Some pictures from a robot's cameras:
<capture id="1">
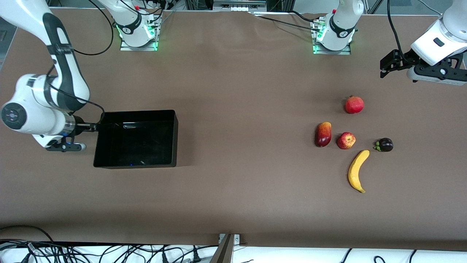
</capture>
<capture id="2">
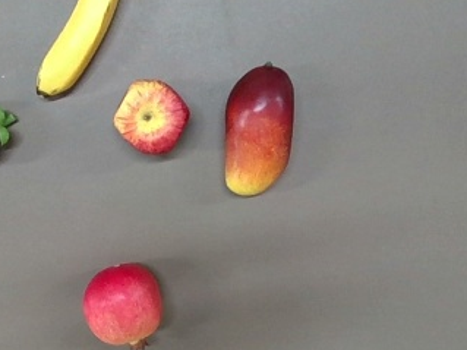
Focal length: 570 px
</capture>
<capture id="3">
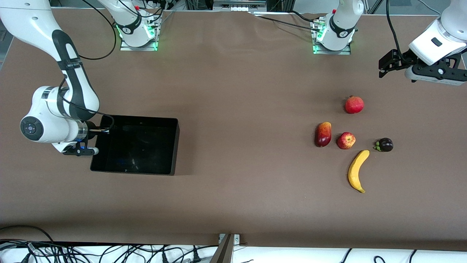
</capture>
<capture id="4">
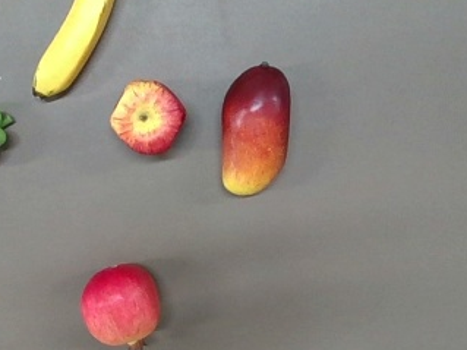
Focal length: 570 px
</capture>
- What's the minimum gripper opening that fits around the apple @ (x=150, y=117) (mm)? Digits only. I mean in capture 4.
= 58
